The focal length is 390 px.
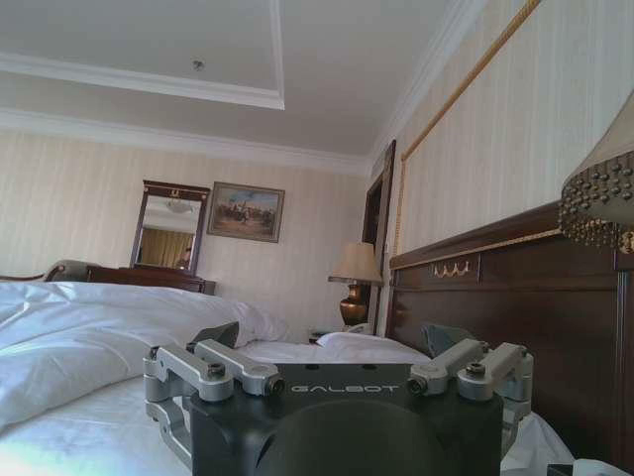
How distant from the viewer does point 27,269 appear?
4.149 meters

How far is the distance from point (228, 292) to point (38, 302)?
10.728 feet

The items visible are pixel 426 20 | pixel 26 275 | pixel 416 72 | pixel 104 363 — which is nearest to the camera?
pixel 104 363

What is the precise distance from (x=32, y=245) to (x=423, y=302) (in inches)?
167.50

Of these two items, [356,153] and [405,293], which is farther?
[356,153]

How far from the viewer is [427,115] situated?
2435 mm

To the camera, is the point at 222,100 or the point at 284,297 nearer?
the point at 222,100

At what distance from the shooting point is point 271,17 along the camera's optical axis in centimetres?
250.8

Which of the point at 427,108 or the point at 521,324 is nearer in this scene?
the point at 521,324

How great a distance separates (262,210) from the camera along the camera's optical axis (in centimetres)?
435.3

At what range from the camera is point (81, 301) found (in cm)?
107.2

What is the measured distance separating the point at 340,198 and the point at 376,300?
1611mm

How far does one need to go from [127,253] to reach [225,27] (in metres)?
2.658

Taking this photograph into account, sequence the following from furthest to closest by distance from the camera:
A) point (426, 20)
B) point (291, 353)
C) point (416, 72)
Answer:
point (416, 72) → point (426, 20) → point (291, 353)

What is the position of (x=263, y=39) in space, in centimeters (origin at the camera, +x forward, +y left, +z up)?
(274.4, 35.1, 143.0)

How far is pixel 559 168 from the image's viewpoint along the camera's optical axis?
1069 mm

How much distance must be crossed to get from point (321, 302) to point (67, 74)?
127.56 inches

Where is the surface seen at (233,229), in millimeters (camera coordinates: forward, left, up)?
(4313, 878, 120)

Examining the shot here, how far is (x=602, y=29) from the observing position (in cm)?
97.6

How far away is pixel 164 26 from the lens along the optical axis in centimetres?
273.3

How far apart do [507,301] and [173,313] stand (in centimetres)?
109.7

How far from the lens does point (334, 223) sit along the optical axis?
437.3 centimetres

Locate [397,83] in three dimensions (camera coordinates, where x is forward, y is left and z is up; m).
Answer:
(2.893, -0.638, 1.171)
